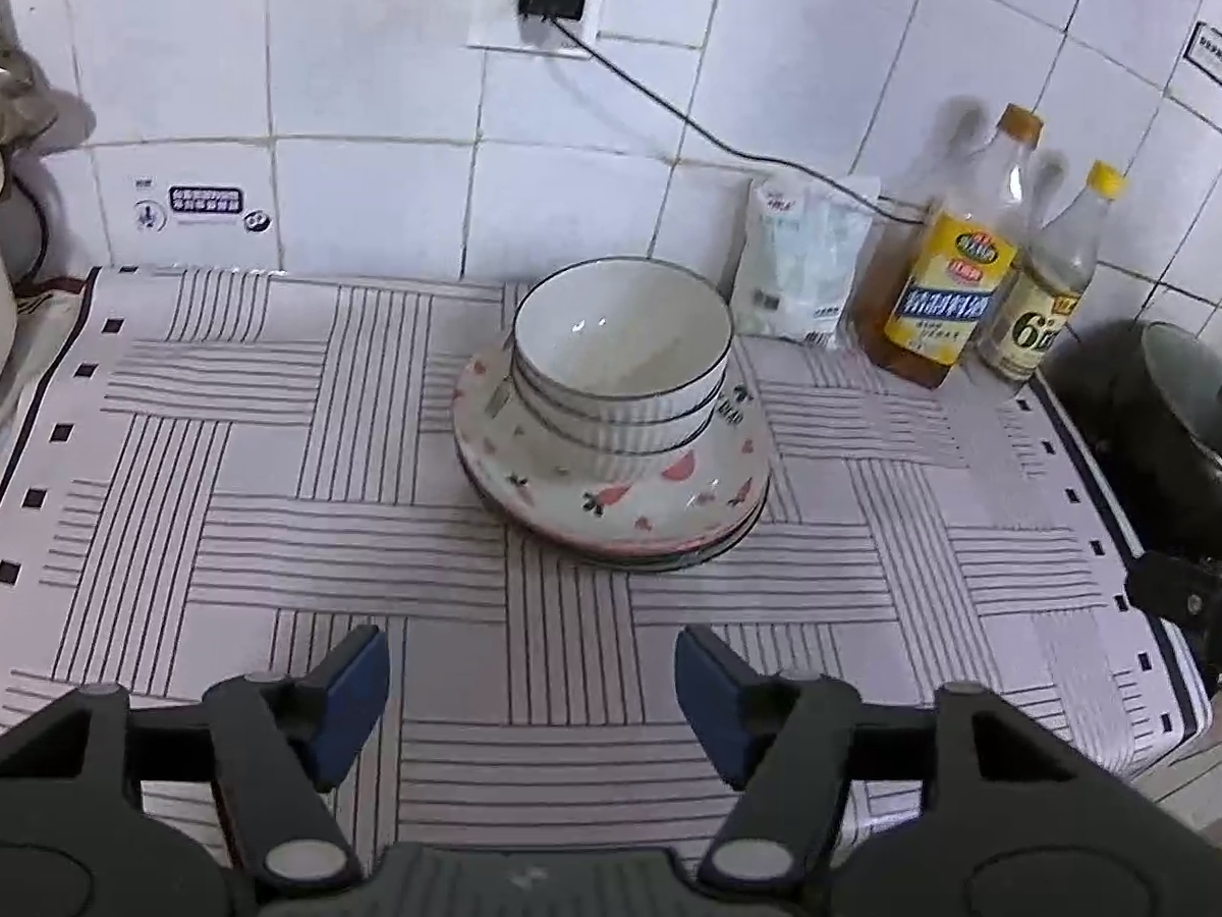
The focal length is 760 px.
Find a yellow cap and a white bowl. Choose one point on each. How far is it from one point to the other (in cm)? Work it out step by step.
Yellow cap: pixel (1106, 180), depth ≈ 43.7 cm
White bowl: pixel (619, 337), depth ≈ 40.2 cm
Offset across the image ≈ 45.5 cm
Depth offset = 43.7 − 40.2 = 3.5 cm
Total distance = √(offset across the image² + depth offset²) = √(45.5² + 3.5²) = 45.6 cm
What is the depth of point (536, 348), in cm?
39.3
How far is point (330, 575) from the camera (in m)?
0.382
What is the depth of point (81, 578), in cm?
35.3
